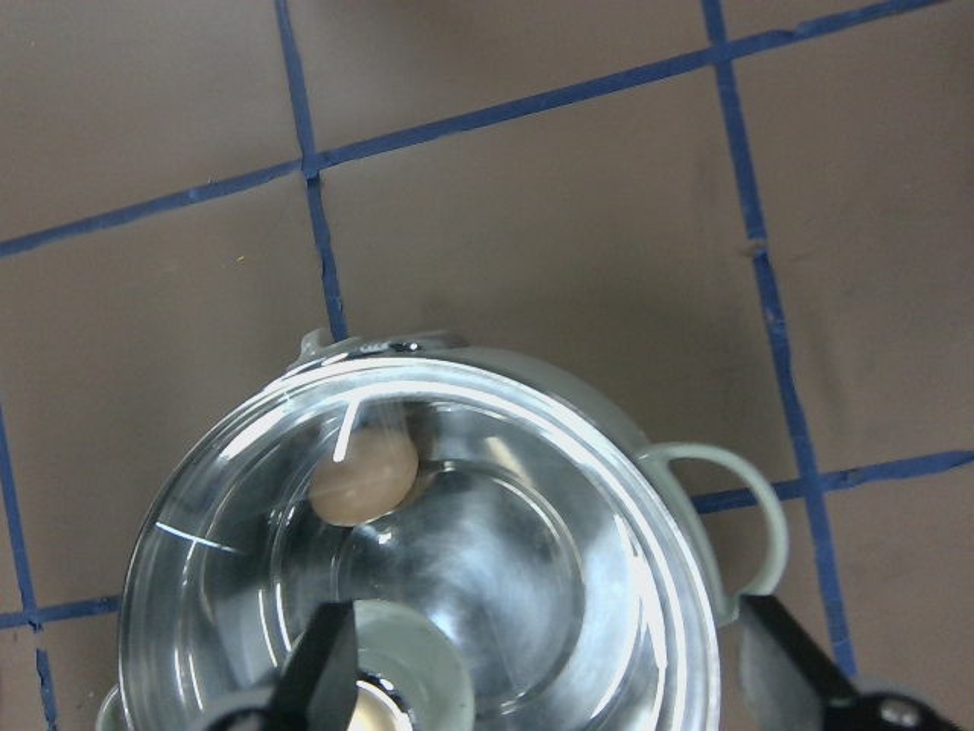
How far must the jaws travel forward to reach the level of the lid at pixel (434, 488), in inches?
7.9 in
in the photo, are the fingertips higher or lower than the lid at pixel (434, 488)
lower
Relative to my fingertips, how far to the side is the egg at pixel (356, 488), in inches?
3.1 in left
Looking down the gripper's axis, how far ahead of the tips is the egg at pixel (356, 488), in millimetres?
184 mm
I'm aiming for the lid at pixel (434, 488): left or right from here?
left
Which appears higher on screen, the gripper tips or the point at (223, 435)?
the point at (223, 435)
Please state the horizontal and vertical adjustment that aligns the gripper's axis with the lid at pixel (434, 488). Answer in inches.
1.6 in left, then 0.9 in down
